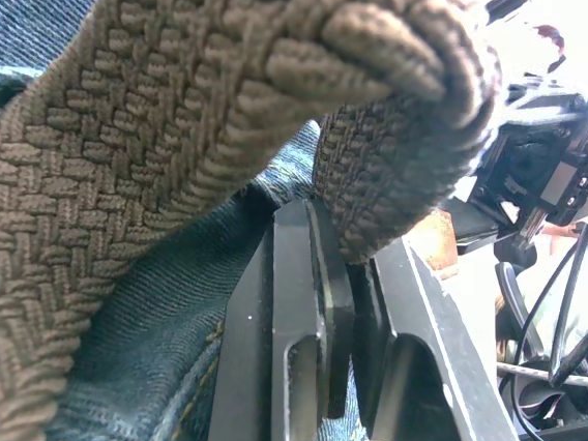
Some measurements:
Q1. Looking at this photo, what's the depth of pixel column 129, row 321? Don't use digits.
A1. three inches

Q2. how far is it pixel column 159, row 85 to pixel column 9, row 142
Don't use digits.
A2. one inch

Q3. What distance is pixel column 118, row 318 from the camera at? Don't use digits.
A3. three inches

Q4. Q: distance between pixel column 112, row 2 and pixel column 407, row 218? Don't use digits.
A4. two inches

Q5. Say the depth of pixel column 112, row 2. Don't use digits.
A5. two inches

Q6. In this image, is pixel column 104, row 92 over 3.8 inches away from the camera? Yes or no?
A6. no

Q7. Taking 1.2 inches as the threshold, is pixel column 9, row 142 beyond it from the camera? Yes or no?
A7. yes

